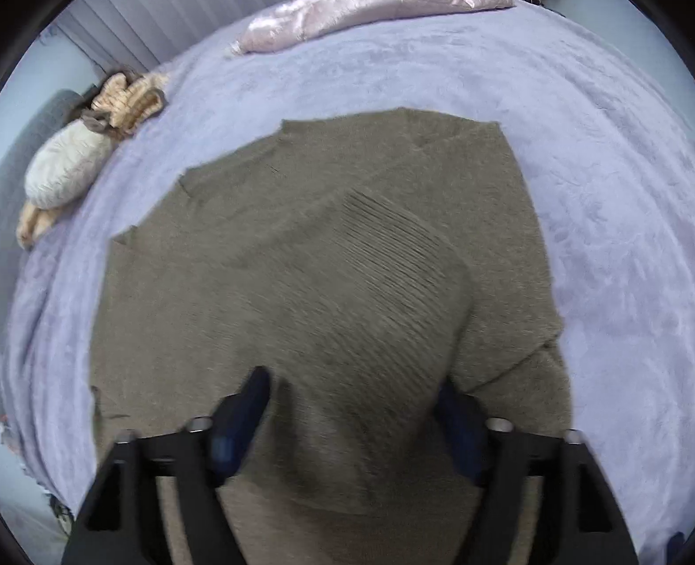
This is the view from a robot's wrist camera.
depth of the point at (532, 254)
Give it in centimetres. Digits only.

12.8

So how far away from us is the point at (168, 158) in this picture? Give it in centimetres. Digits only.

30.1

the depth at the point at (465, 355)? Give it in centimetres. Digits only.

11.8

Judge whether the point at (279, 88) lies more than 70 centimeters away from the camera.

No.

